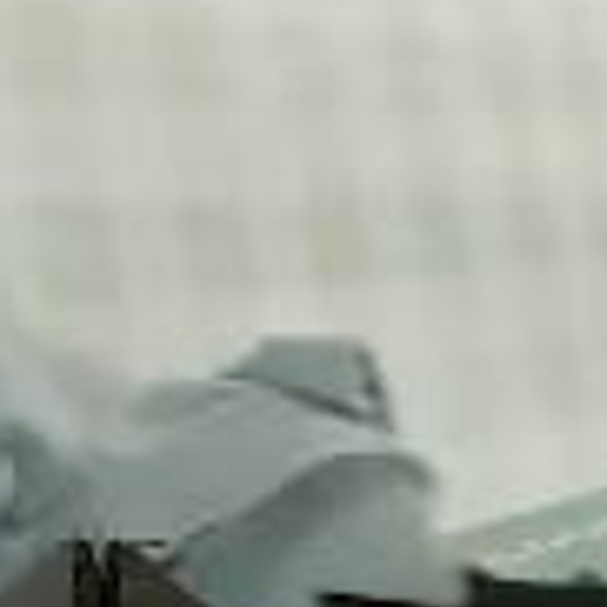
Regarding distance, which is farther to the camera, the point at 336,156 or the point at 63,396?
the point at 336,156

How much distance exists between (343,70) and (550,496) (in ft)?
0.756

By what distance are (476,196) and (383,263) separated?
0.087m

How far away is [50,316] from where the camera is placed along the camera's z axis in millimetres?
558

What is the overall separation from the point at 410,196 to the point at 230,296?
0.137 m

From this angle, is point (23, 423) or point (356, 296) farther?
point (356, 296)

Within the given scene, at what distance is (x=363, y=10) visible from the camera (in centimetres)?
73.5

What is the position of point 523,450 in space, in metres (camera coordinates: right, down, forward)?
(0.103, 0.070, 0.772)

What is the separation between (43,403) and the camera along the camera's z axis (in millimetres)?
545

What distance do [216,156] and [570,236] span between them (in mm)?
261

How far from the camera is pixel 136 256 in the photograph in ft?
1.959

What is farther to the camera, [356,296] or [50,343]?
[356,296]

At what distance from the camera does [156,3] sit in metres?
0.629

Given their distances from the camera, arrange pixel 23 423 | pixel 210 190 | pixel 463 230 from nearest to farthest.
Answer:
pixel 23 423, pixel 210 190, pixel 463 230

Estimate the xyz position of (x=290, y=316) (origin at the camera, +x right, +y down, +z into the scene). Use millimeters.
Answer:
(-6, 5, 659)

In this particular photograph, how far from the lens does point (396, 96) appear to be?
74.2 cm

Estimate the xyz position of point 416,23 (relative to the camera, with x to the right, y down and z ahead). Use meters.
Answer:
(0.052, -0.131, 0.765)

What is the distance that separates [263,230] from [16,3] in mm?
143

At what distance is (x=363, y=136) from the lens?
718 mm

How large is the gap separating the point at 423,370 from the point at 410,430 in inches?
1.20

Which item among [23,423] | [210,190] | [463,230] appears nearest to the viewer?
[23,423]

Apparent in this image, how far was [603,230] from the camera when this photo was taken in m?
0.864

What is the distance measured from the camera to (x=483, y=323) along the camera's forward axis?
2.509 feet
